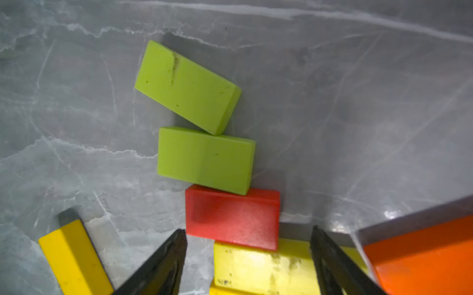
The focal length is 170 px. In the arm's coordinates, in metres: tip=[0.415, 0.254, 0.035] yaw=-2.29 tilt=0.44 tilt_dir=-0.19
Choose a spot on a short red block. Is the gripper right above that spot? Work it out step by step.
Short red block: pixel (232, 216)
Going straight down, the gripper lands at: (244, 232)
Offset right in the picture: about -0.008 m
Offset up in the picture: about 0.009 m
Picture right, in the arm's axes = (cos(yaw), sin(yaw)) = (cos(-2.29), sin(-2.29)) = (-0.659, -0.752)
Picture up, in the arm's axes = (-sin(yaw), cos(yaw)) = (0.752, -0.659)
Move = offset right * picture right + offset up * picture up = -0.008 * (-0.659, -0.752) + 0.009 * (0.752, -0.659) = (0.012, 0.000) m
New position = tip + move = (0.415, 0.254) + (0.012, 0.000) = (0.427, 0.254) m
Length of the move = sqrt(0.012^2 + 0.000^2) = 0.012 m
Lined up (within 0.02 m)? 0.012 < 0.02, so yes
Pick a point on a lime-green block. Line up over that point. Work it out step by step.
Lime-green block: pixel (205, 159)
Going straight down, the gripper lands at: (244, 232)
Offset right in the picture: about -0.025 m
Offset up in the picture: about 0.042 m
Picture right, in the arm's axes = (cos(yaw), sin(yaw)) = (cos(-2.29), sin(-2.29)) = (-0.659, -0.752)
Picture up, in the arm's axes = (-sin(yaw), cos(yaw)) = (0.752, -0.659)
Move = offset right * picture right + offset up * picture up = -0.025 * (-0.659, -0.752) + 0.042 * (0.752, -0.659) = (0.048, -0.009) m
New position = tip + move = (0.415, 0.254) + (0.048, -0.009) = (0.463, 0.245) m
Length of the move = sqrt(0.048^2 + (-0.009)^2) = 0.049 m
Lined up before moving (within 0.02 m)? 0.049 >= 0.02, so no
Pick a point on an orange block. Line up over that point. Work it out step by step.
Orange block: pixel (422, 255)
Going straight down, the gripper lands at: (244, 232)
Offset right in the picture: about 0.091 m
Offset up in the picture: about 0.000 m
Picture right, in the arm's axes = (cos(yaw), sin(yaw)) = (cos(-2.29), sin(-2.29)) = (-0.659, -0.752)
Picture up, in the arm's axes = (-sin(yaw), cos(yaw)) = (0.752, -0.659)
Move = offset right * picture right + offset up * picture up = 0.091 * (-0.659, -0.752) + 0.000 * (0.752, -0.659) = (-0.060, -0.068) m
New position = tip + move = (0.415, 0.254) + (-0.060, -0.068) = (0.355, 0.186) m
Length of the move = sqrt((-0.060)^2 + (-0.068)^2) = 0.091 m
Lined up before moving (within 0.02 m)? 0.091 >= 0.02, so no
